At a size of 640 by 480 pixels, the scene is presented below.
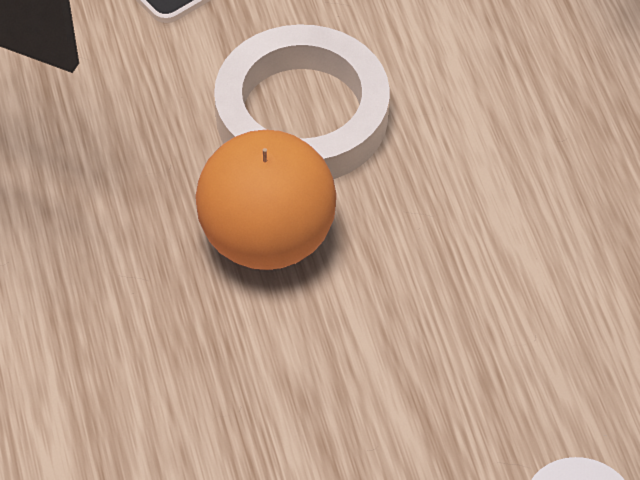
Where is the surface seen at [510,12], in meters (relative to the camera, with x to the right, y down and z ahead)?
(0.128, -0.153, 1.195)

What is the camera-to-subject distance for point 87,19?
3.897 ft

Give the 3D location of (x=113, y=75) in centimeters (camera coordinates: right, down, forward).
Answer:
(-13.5, -10.7, 116.1)

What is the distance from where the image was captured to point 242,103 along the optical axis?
1.118m

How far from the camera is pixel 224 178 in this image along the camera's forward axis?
102.7 cm

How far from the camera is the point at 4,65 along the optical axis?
1.165m

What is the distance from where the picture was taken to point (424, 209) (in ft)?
3.616

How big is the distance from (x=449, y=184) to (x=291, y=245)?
0.437 feet

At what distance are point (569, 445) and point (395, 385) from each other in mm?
105

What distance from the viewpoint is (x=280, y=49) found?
45.08 inches

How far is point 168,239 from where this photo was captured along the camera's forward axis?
108.8 centimetres

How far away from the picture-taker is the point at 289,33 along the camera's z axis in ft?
3.776

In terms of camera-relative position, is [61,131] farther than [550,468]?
Yes

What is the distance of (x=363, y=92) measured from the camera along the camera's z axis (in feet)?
3.686

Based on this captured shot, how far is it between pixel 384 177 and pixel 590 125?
0.457 ft

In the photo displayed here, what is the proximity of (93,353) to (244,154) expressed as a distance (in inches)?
5.76

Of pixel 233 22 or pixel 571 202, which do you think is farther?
pixel 233 22

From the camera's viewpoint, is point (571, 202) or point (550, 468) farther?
point (571, 202)

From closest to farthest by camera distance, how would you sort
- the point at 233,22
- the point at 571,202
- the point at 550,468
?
the point at 550,468
the point at 571,202
the point at 233,22

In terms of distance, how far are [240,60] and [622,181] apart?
0.254m

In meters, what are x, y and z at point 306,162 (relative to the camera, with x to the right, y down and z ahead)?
(-0.008, -0.045, 1.033)

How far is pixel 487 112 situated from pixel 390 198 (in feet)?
0.308

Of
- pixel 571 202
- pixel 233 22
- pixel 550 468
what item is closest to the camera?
pixel 550 468
